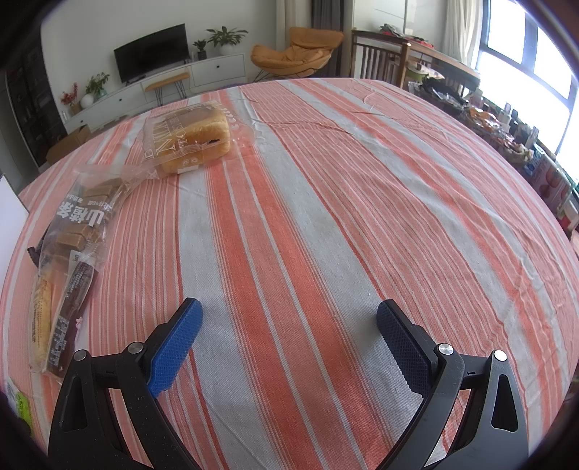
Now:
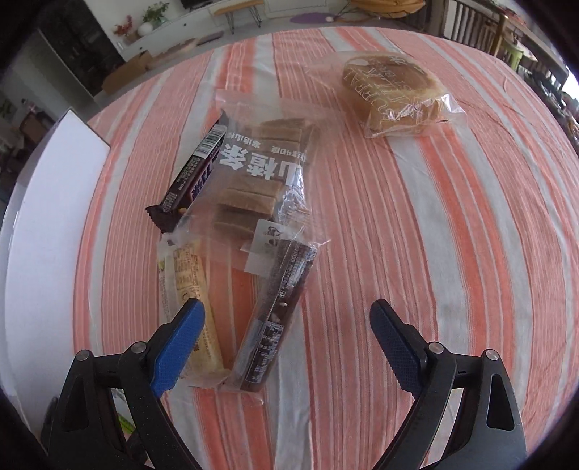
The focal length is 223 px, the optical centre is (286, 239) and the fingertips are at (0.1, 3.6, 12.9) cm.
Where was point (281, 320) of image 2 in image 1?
[67, 315]
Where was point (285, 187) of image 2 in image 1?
[89, 227]
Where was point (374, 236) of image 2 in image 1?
[140, 256]
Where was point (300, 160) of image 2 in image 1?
[103, 207]
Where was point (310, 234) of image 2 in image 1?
[101, 259]
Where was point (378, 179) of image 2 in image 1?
[157, 210]
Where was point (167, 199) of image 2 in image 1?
[39, 243]
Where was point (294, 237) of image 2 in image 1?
[84, 259]
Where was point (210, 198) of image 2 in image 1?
[52, 239]
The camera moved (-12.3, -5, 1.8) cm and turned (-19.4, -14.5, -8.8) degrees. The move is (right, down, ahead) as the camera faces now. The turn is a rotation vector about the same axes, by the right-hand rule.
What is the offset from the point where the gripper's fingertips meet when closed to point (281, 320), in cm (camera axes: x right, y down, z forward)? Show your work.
Same point in image 1: (67, 315)
Lens distortion: too large to triangulate
Depth ~ 11.4 cm
Right of the camera ~ -0.3 cm
Down from the camera ~ 4.3 cm
From the fingertips = (right, down, depth) - fingertips = (-0.3, 4.3, 11.4) - (0.1, 3.6, 12.9) = (-0.4, 0.7, -1.5) cm
Is that point where the fingertips would close? yes
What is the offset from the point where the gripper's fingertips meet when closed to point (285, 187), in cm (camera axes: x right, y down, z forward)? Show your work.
Same point in image 1: (89, 227)
Lens distortion: too large to triangulate
Depth ~ 13.7 cm
Right of the camera = (x - centre x) * depth / focal length = (285 - 286) * 13.7 / 223 = -0.1 cm
Down from the camera = (y - centre y) * depth / focal length = (187 - 239) * 13.7 / 223 = -3.2 cm
From the fingertips = (right, down, depth) - fingertips = (-0.1, -3.2, 13.7) - (0.1, 3.6, 12.9) = (-0.2, -6.8, 0.8) cm
Is that point where the fingertips would close? no
